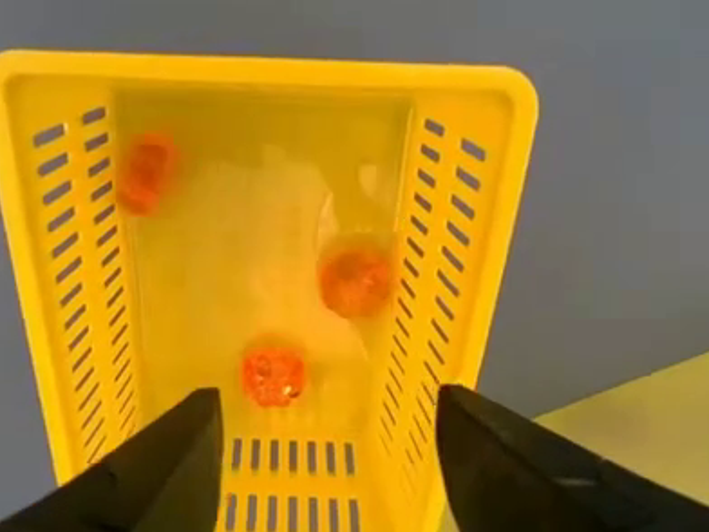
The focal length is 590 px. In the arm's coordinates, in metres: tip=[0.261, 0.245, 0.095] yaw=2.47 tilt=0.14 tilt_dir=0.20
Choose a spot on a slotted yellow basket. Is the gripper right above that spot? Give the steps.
Slotted yellow basket: at (259, 288)
Where the gripper would land: (332, 252)
Gap right in the picture ≈ -0.024 m
Gap up in the picture ≈ -0.014 m
Picture right, in the arm's axes = (cos(yaw), sin(yaw)) = (cos(2.47), sin(2.47)) = (-0.783, 0.622)
Picture up, in the arm's axes = (-sin(yaw), cos(yaw)) = (-0.622, -0.783)
Move = gap right · picture right + gap up · picture up = -0.024 · (-0.783, 0.622) + (-0.014) · (-0.622, -0.783) = (0.028, -0.004) m
Target = tip + move = (0.261, 0.245) + (0.028, -0.004) = (0.289, 0.241) m
Distance to move = √(0.028² + (-0.004)²) = 0.028 m
Lined up (within 0.02 m)? 0.028 ≥ 0.02, so no
